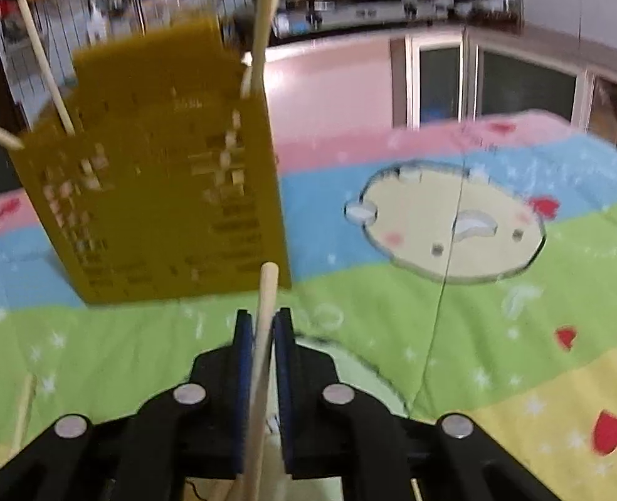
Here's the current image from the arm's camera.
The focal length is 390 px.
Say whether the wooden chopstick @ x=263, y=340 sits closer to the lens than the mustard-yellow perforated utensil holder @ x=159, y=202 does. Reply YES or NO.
YES

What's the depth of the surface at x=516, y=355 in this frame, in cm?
18.2 cm

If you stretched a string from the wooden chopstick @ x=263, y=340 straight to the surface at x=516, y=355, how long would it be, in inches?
5.6 in

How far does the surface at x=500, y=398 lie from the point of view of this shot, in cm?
16.6 cm

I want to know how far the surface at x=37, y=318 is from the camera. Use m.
0.230 m

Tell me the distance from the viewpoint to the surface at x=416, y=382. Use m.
0.184 m

